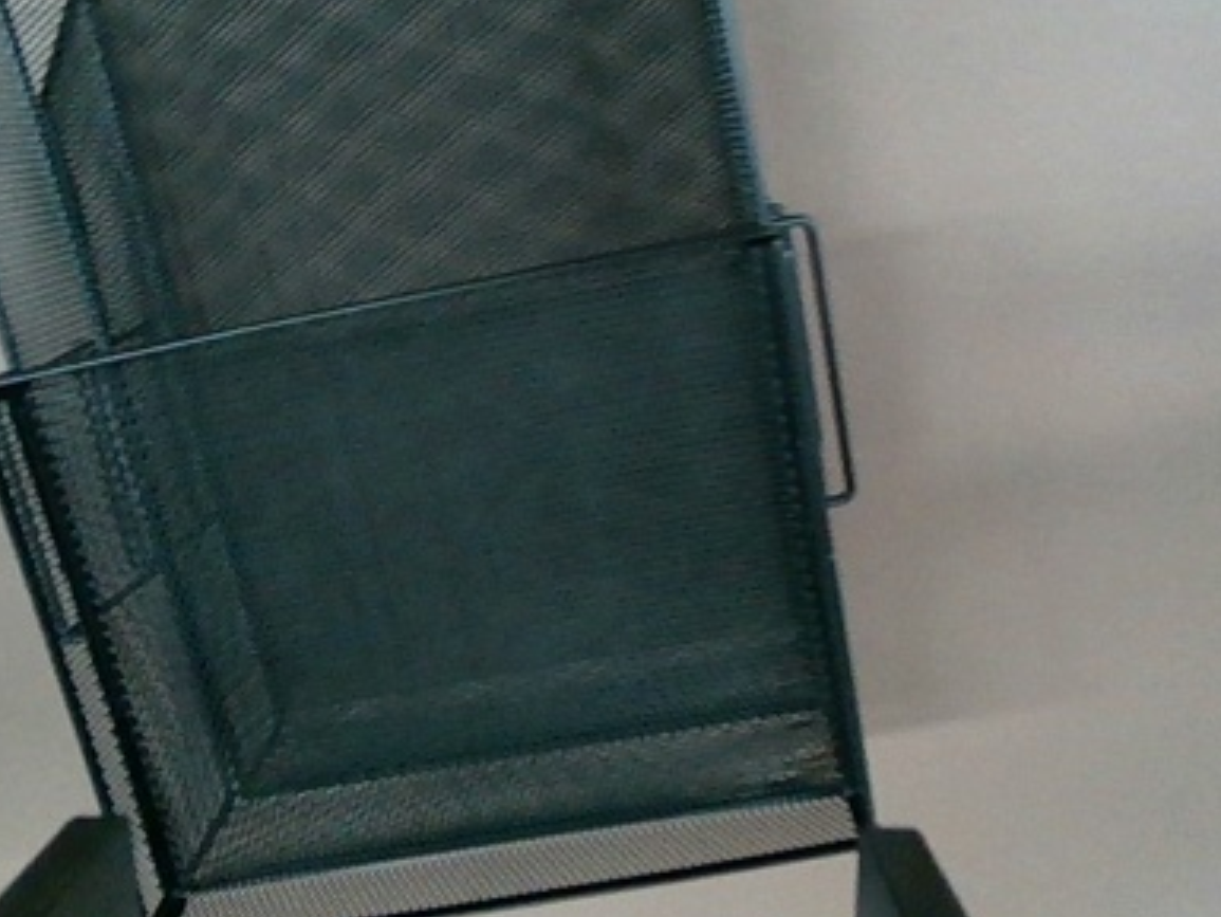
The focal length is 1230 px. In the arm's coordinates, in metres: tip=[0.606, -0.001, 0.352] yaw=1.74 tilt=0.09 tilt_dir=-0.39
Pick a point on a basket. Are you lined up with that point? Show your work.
Basket: at (420, 468)
Going straight down, the gripper lands at: (595, 386)
Offset right in the image ≈ -0.075 m
Offset up in the image ≈ -0.035 m
Image right, in the arm's axes = (cos(yaw), sin(yaw)) = (cos(1.74), sin(1.74)) = (-0.168, 0.986)
Image up, in the arm's axes = (-sin(yaw), cos(yaw)) = (-0.986, -0.168)
Move = offset right × image right + offset up × image up = -0.075 × (-0.168, 0.986) + (-0.035) × (-0.986, -0.168) = (0.047, -0.068) m
Goal = tip + move = (0.606, -0.001) + (0.047, -0.068) = (0.653, -0.069) m
Length of the move = √(0.047² + (-0.068)²) = 0.083 m
Lined up (within 0.02 m)? 0.083 ≥ 0.02, so no
